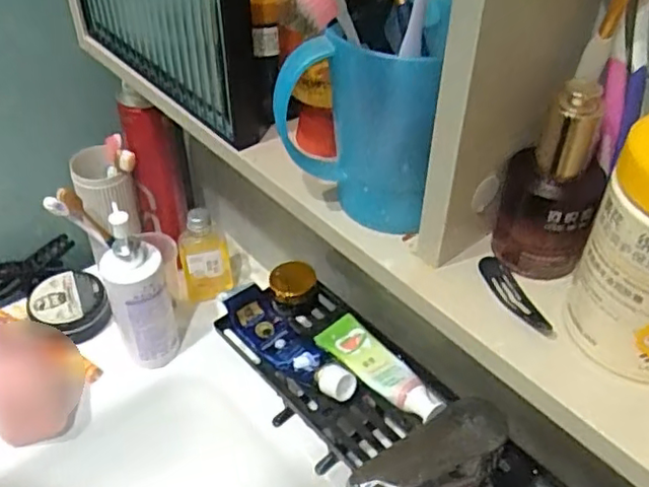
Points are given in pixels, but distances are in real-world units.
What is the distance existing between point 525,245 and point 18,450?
0.533m

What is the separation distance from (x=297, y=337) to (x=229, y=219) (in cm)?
22.6

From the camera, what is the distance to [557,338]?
31.3cm

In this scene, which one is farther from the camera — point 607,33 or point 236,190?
point 236,190

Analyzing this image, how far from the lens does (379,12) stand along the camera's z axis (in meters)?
0.348

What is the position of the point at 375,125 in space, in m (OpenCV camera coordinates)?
(0.027, -0.061, 0.336)

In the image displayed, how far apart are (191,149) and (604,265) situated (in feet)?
1.735

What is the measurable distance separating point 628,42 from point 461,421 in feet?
0.864

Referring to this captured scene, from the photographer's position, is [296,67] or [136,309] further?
[136,309]

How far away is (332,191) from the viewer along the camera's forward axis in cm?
39.9

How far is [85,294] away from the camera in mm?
746

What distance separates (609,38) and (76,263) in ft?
2.155

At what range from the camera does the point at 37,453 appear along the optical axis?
62.9 cm

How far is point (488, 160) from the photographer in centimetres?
32.4

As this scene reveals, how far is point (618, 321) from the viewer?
0.281m

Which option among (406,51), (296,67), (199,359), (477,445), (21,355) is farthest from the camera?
(199,359)

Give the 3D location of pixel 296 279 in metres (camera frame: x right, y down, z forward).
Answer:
(-0.027, 0.035, 0.623)

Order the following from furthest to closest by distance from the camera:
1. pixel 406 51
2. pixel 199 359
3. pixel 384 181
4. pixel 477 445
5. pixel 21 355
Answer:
1. pixel 199 359
2. pixel 21 355
3. pixel 477 445
4. pixel 384 181
5. pixel 406 51

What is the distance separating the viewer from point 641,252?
25.8 cm

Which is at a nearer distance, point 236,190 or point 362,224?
point 362,224

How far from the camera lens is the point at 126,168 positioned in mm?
683

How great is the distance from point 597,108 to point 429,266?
11.6 centimetres

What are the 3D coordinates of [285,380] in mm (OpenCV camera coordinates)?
(-34, 121, 568)
